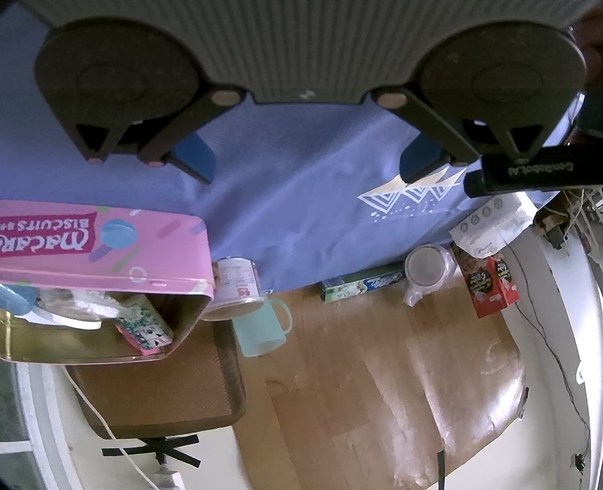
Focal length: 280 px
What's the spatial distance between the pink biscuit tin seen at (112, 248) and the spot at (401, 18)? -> Around 20.2 cm
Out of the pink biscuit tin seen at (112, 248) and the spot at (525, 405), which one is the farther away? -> The spot at (525, 405)
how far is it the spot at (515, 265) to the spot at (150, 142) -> Around 98.9 cm
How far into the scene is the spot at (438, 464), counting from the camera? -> Around 45.6 cm
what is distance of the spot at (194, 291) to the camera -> Around 19.2 cm
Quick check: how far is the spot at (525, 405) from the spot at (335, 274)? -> Around 74.0 cm
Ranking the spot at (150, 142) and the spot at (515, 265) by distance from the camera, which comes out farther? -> The spot at (515, 265)
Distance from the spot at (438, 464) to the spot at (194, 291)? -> Around 66.5 cm
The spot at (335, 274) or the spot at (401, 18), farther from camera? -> The spot at (335, 274)
